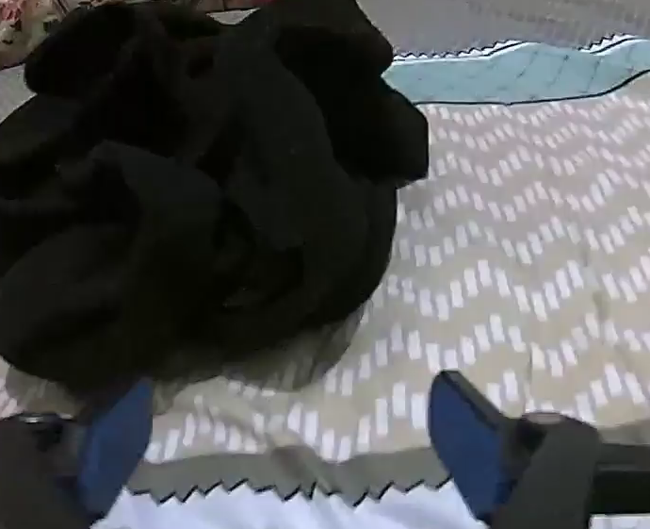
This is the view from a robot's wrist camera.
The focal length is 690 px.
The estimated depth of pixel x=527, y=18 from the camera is 53 centimeters.
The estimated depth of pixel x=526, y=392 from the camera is 24 centimeters.
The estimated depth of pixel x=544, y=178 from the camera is 35 centimeters.
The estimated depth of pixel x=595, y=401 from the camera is 23 centimeters.
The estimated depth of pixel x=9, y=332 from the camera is 25 centimeters.
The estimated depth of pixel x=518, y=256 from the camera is 30 centimeters.
